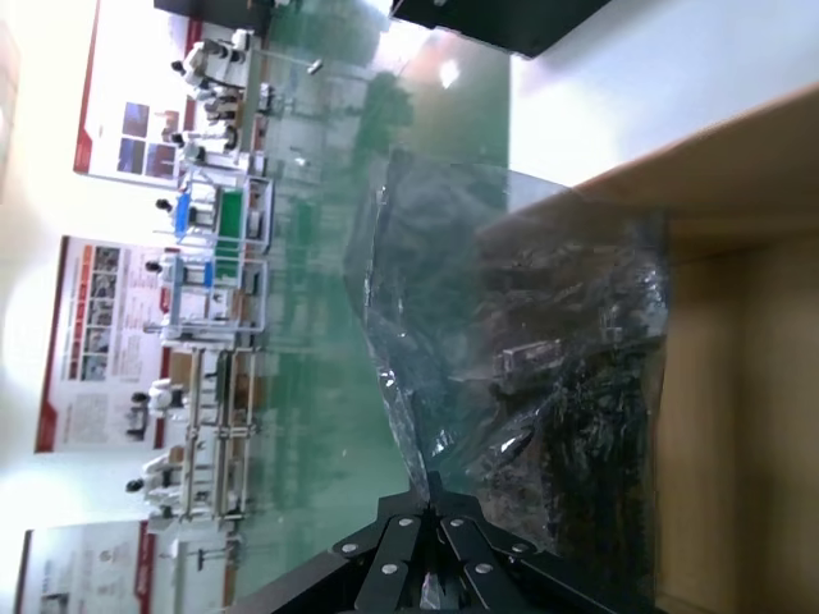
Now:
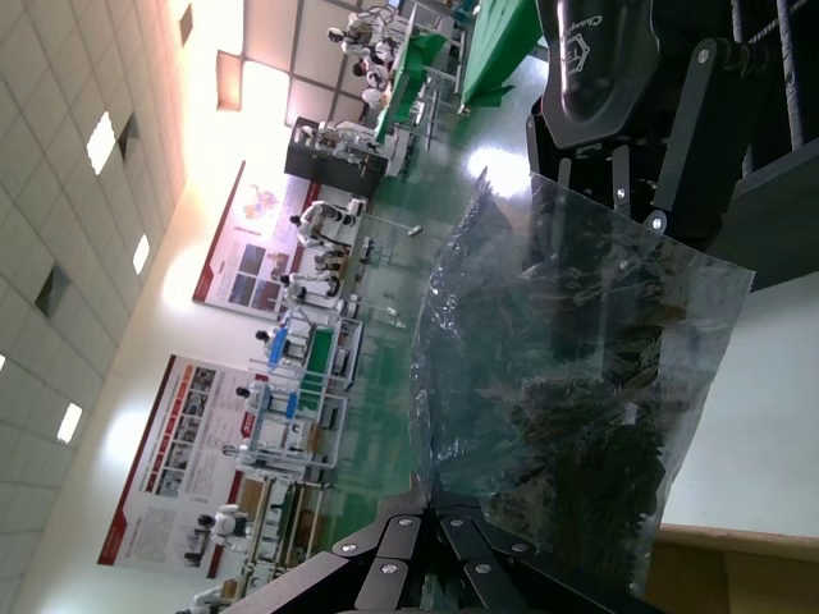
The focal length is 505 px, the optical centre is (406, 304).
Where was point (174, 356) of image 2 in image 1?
[67, 236]
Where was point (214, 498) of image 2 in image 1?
[145, 376]
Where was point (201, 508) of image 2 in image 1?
[133, 387]
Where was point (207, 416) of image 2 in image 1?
[120, 297]
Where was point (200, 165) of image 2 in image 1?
out of view
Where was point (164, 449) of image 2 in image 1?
[79, 336]
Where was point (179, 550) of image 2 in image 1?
[119, 429]
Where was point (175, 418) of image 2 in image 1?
[85, 303]
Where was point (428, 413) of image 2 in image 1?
moved
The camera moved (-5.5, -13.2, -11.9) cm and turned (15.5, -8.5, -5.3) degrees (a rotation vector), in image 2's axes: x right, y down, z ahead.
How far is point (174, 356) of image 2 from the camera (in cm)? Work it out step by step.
Same point in image 1: (67, 236)
Lens distortion: small
Without the rotation = (67, 236) rotated by (-15.5, 8.5, 5.3) degrees = (169, 348)
Parallax in y = 348 - 356 = -8 px, too small to triangulate
Depth by eye ≈ 739.4 cm
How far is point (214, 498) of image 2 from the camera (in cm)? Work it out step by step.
Same point in image 1: (145, 376)
Lens distortion: small
Without the rotation = (145, 376) rotated by (-15.5, 8.5, 5.3) degrees = (208, 493)
Parallax in x = 208 - 214 = -6 px, too small to triangulate
Depth by eye ≈ 678.7 cm
